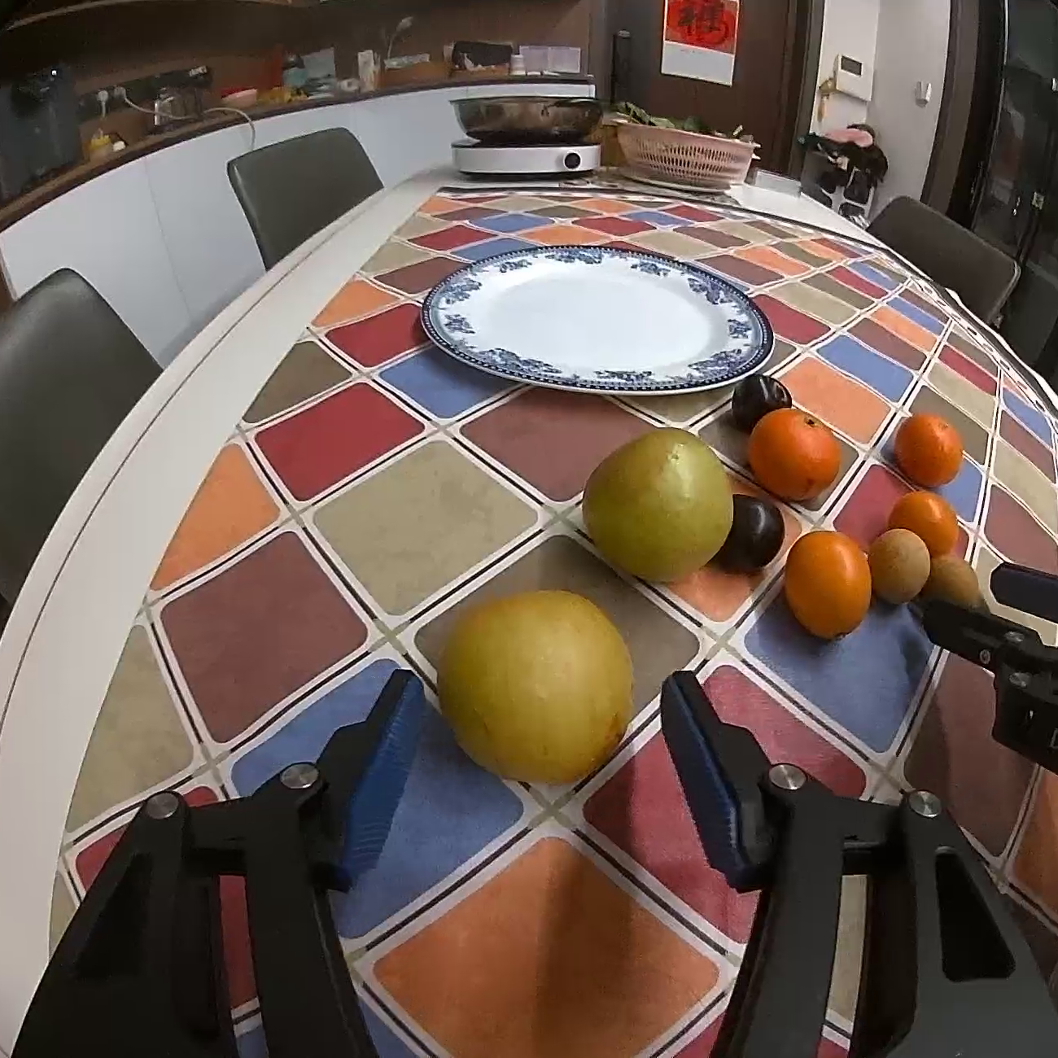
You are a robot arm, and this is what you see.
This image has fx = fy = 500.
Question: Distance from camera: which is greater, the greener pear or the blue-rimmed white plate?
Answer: blue-rimmed white plate

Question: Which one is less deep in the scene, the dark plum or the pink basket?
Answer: dark plum

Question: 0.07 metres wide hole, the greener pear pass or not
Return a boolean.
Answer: True

